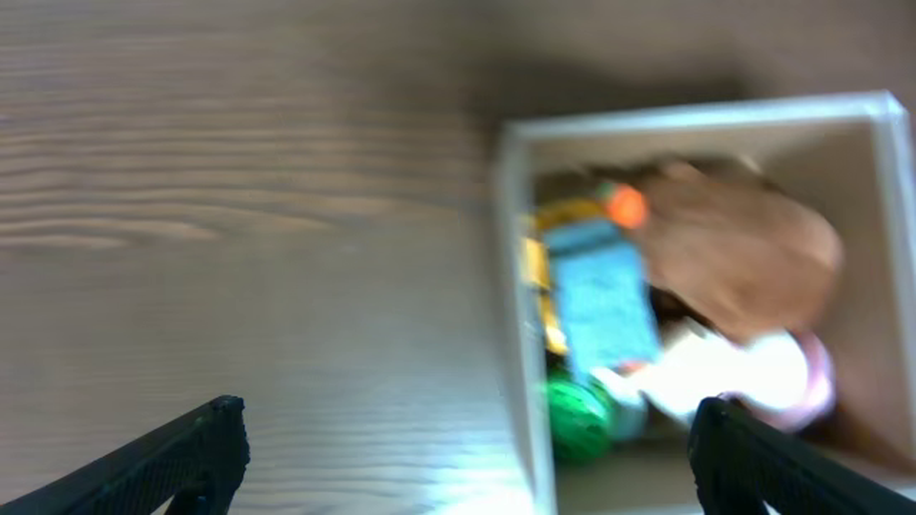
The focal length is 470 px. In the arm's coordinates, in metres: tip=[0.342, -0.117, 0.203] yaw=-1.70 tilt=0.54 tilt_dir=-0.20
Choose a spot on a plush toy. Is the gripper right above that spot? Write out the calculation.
Plush toy: pixel (742, 251)
Where the gripper would land: (445, 335)
Gap right in the picture ≈ 0.145 m
Gap up in the picture ≈ 0.050 m
Picture right, in the arm's axes = (cos(yaw), sin(yaw)) = (cos(-1.70), sin(-1.70)) = (-0.129, -0.992)
Picture up, in the arm's axes = (-sin(yaw), cos(yaw)) = (0.992, -0.129)
Move = gap right * picture right + gap up * picture up = 0.145 * (-0.129, -0.992) + 0.050 * (0.992, -0.129) = (0.031, -0.150) m
New position = tip + move = (0.342, -0.117) + (0.031, -0.150) = (0.373, -0.267) m
Length of the move = sqrt(0.031^2 + (-0.150)^2) = 0.153 m
Lined up (within 0.02 m)? 0.153 >= 0.02, so no
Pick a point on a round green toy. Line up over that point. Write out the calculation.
Round green toy: pixel (580, 406)
Where the gripper would land: (445, 335)
Gap right in the picture ≈ 0.080 m
Gap up in the picture ≈ -0.038 m
Picture right, in the arm's axes = (cos(yaw), sin(yaw)) = (cos(-1.70), sin(-1.70)) = (-0.129, -0.992)
Picture up, in the arm's axes = (-sin(yaw), cos(yaw)) = (0.992, -0.129)
Move = gap right * picture right + gap up * picture up = 0.080 * (-0.129, -0.992) + (-0.038) * (0.992, -0.129) = (-0.048, -0.074) m
New position = tip + move = (0.342, -0.117) + (-0.048, -0.074) = (0.294, -0.191) m
Length of the move = sqrt((-0.048)^2 + (-0.074)^2) = 0.088 m
Lined up before moving (within 0.02 m)? 0.088 >= 0.02, so no
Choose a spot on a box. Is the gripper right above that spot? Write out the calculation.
Box: pixel (825, 143)
Where the gripper would land: (445, 335)
Gap right in the picture ≈ 0.206 m
Gap up in the picture ≈ 0.112 m
Picture right, in the arm's axes = (cos(yaw), sin(yaw)) = (cos(-1.70), sin(-1.70)) = (-0.129, -0.992)
Picture up, in the arm's axes = (-sin(yaw), cos(yaw)) = (0.992, -0.129)
Move = gap right * picture right + gap up * picture up = 0.206 * (-0.129, -0.992) + 0.112 * (0.992, -0.129) = (0.085, -0.219) m
New position = tip + move = (0.342, -0.117) + (0.085, -0.219) = (0.427, -0.336) m
Length of the move = sqrt(0.085^2 + (-0.219)^2) = 0.235 m
Lined up (within 0.02 m)? 0.235 >= 0.02, so no
